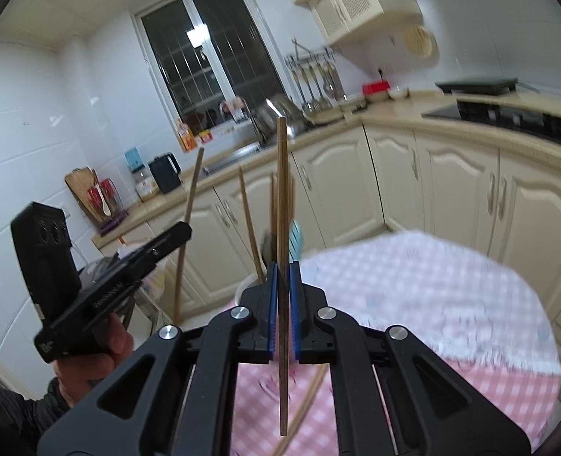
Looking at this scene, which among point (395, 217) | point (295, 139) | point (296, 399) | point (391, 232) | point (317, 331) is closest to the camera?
point (317, 331)

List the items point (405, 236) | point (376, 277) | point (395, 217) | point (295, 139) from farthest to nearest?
point (395, 217)
point (295, 139)
point (405, 236)
point (376, 277)

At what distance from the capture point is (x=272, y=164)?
3.652 feet

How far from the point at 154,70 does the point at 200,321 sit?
72.93 inches

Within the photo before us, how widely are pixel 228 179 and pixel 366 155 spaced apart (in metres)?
0.762

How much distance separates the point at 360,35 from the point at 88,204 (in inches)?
82.33

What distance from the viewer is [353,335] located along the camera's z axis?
0.069m

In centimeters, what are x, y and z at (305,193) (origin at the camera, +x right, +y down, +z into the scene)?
(13.2, -18.4, 121.6)

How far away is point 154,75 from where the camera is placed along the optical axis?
4.047 feet

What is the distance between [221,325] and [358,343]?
46mm

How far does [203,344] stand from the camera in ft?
0.212

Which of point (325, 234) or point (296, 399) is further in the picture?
point (325, 234)

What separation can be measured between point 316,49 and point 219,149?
42.24 inches

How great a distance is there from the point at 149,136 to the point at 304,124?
1111mm

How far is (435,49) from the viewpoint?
76.9 centimetres

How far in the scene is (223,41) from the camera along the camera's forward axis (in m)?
1.268

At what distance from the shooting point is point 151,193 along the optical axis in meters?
1.420

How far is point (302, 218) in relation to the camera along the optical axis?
1.278 m

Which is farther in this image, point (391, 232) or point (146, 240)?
point (391, 232)

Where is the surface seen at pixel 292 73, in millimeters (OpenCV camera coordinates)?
(85, -1116, 1404)

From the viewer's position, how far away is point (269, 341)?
0.072 metres

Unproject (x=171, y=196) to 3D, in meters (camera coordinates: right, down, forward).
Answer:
(-0.602, -0.163, 1.157)
